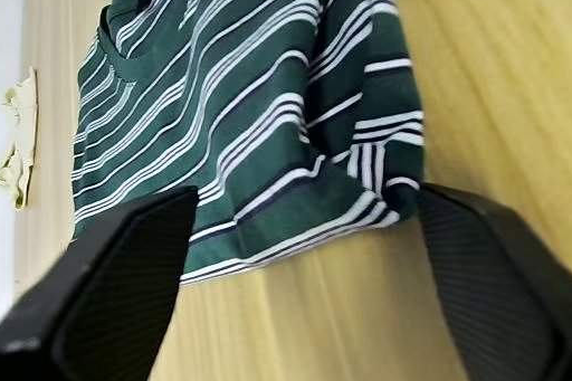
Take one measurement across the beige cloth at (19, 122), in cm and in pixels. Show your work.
Actual span ~ 19.5 cm
Edge pixels: (10, 194), (25, 79)
Apparent span = sqrt((25 - 10)**2 + (194 - 79)**2) = 116 px
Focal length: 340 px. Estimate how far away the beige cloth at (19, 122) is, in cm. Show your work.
Depth = focal length * actual span / apparent span = 340 * 19.5 / 116 = 57.2 cm
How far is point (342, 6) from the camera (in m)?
0.123
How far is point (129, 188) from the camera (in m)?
0.236
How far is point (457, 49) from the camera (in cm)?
10.2
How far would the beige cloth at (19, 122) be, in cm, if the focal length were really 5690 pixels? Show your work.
Depth = focal length * actual span / apparent span = 5690 * 19.5 / 116 = 956.5 cm
